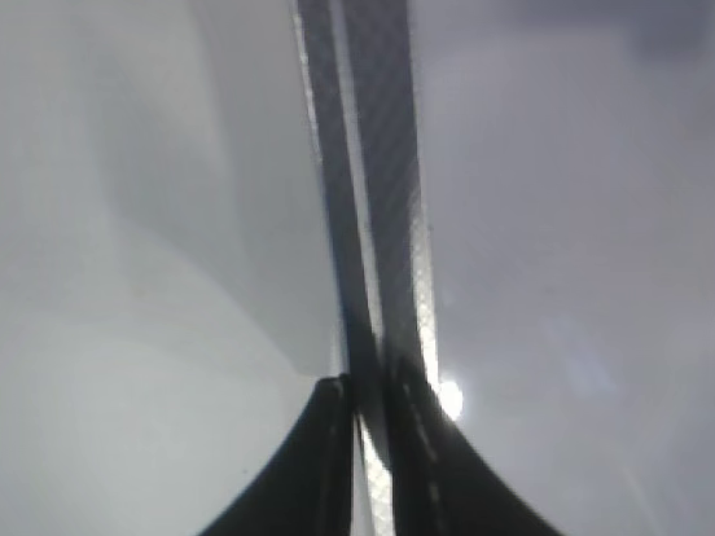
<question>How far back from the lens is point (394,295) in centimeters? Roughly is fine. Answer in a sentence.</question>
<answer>Point (394,295) lies at roughly 12 centimeters from the camera.</answer>
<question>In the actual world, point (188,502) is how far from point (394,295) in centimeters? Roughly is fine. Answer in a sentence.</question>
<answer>Taking depth into account, point (188,502) and point (394,295) are 7 centimeters apart.</answer>
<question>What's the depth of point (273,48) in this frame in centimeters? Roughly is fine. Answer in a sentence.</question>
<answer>Point (273,48) lies at roughly 10 centimeters from the camera.</answer>
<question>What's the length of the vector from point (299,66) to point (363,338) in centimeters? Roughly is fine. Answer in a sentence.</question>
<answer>Going straight from point (299,66) to point (363,338) covers 5 centimeters.</answer>
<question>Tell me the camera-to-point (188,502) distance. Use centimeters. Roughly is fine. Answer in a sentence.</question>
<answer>The distance from the camera to point (188,502) is 14 centimeters.</answer>
